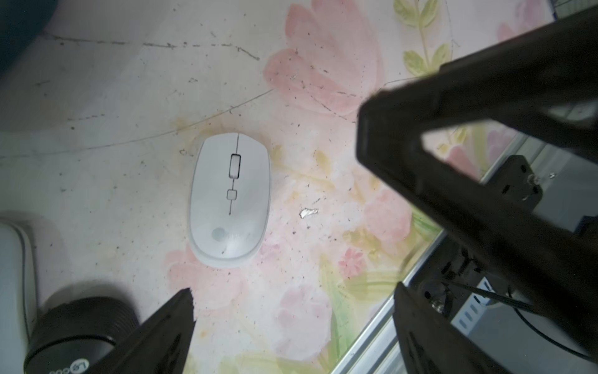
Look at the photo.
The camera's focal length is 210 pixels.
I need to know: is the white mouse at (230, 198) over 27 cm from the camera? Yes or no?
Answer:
No
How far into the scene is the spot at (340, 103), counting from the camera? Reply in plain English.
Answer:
19.1 cm, roughly.
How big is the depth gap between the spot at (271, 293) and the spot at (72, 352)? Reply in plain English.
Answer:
Estimated 6.2 cm.
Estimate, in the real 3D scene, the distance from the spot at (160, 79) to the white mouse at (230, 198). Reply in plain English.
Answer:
approx 9.7 cm
